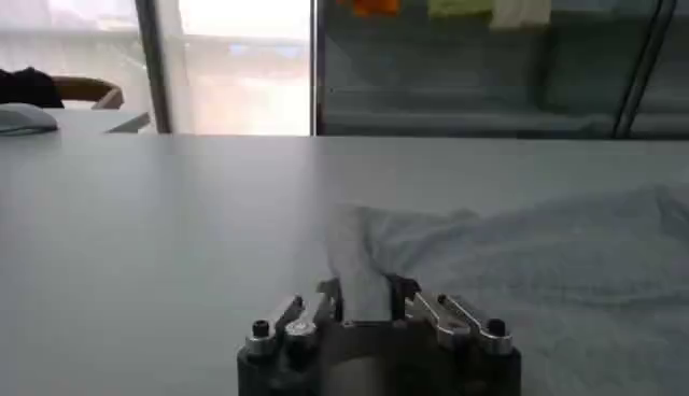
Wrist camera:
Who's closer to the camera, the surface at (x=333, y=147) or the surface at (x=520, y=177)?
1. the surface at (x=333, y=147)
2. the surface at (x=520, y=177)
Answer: 2.
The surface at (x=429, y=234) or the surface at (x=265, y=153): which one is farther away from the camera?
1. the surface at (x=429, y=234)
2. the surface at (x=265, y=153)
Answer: 2.
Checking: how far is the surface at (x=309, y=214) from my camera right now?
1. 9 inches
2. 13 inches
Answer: 2.
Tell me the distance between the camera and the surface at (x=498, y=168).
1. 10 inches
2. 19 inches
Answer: 2.
